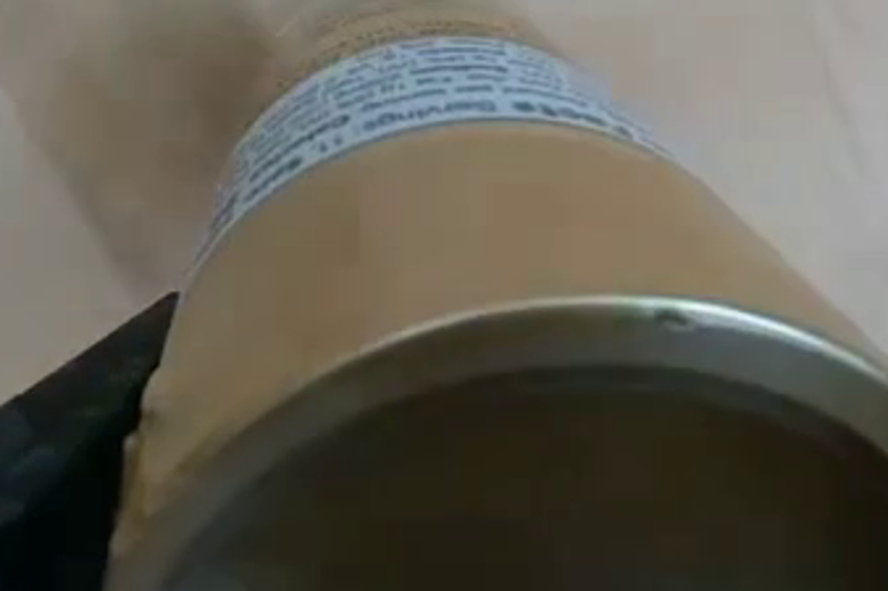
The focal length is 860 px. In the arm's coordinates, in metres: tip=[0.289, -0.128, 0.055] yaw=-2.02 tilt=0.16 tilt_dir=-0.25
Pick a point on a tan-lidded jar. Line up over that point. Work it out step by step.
Tan-lidded jar: pixel (532, 442)
Going straight down, the gripper lands at: (441, 346)
Gap right in the image ≈ 0.003 m
Gap up in the image ≈ 0.012 m, ignoring height (the point only appears below the landing spot because of the viewpoint)
Image right, in the arm's axes = (cos(yaw), sin(yaw)) = (cos(-2.02), sin(-2.02)) = (-0.434, -0.901)
Image up, in the arm's axes = (-sin(yaw), cos(yaw)) = (0.901, -0.434)
Move = gap right · image right + gap up · image up = 0.003 · (-0.434, -0.901) + 0.012 · (0.901, -0.434) = (0.010, -0.008) m
Target = tip + move = (0.289, -0.128) + (0.010, -0.008) = (0.299, -0.136) m
Distance to move = √(0.010² + (-0.008)²) = 0.013 m
Lined up before moving (within 0.02 m)? 0.013 < 0.02, so yes
